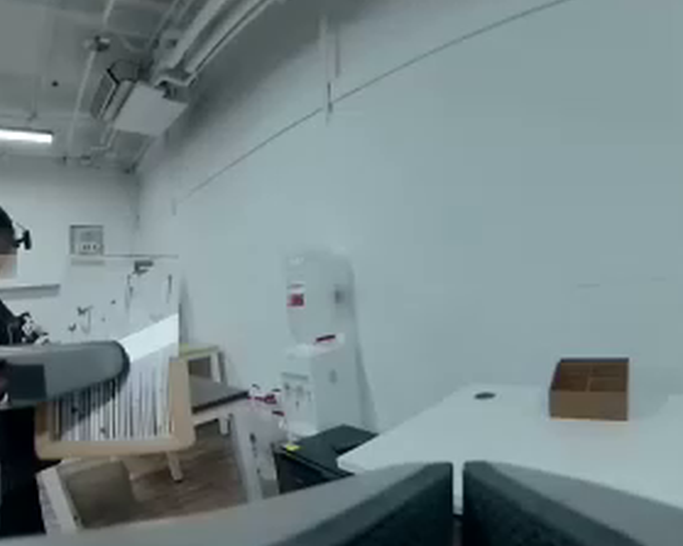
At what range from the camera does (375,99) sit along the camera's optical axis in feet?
5.880

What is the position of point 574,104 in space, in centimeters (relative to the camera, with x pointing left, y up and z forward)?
(-77.5, 61.2, 105.6)

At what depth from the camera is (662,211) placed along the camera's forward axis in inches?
33.54

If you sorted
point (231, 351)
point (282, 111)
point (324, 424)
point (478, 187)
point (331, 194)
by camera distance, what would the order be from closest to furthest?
point (478, 187) → point (324, 424) → point (331, 194) → point (282, 111) → point (231, 351)

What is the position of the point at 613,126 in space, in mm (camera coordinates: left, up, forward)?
(-865, 509, 959)

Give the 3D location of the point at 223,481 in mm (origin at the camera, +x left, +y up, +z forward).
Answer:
(839, -1353, 2341)

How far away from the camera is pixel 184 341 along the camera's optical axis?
12.987 feet

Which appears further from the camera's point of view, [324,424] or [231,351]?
[231,351]

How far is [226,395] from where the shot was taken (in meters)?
1.525

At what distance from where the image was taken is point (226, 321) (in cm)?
311.7

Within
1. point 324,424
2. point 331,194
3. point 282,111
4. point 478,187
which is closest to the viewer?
point 478,187

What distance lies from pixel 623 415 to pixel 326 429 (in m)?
1.324

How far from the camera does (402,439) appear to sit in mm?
847

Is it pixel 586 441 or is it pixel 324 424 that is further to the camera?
pixel 324 424

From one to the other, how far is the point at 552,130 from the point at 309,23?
1.878 m

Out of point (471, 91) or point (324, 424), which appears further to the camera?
point (324, 424)

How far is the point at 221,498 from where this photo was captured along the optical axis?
6.876 feet

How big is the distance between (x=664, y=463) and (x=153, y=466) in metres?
3.164

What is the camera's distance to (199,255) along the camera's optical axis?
352.1cm

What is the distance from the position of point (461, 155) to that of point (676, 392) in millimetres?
1197

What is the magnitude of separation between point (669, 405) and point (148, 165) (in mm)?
5916

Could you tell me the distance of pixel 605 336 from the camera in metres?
0.997

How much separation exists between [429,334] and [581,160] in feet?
3.083
